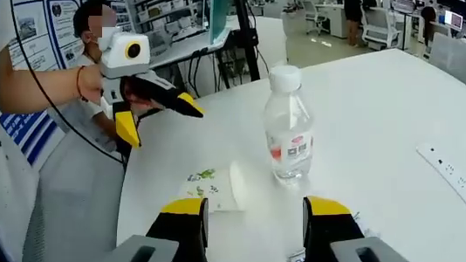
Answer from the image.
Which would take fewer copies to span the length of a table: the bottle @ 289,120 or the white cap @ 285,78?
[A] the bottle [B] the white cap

A

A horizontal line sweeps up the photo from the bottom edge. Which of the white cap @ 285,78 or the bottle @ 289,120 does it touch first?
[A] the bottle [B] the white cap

A

